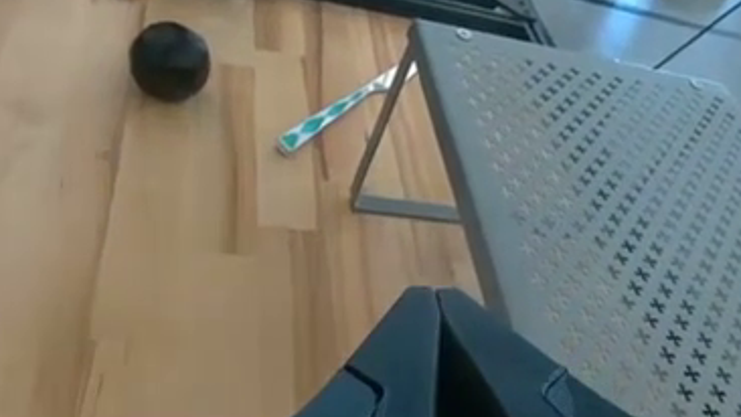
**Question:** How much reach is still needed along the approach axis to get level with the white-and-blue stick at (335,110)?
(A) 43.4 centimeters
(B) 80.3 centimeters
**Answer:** (A)

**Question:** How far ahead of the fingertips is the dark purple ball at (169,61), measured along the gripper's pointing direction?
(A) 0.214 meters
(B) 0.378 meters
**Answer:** (B)

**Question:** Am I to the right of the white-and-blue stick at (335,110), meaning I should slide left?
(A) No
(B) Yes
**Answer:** (B)

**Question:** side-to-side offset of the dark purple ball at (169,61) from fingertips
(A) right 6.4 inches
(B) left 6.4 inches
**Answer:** (B)

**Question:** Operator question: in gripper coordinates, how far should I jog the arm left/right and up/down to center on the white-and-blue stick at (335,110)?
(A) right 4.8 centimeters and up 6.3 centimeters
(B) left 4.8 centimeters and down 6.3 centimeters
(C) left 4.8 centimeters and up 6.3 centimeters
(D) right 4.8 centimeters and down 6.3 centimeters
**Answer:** (B)

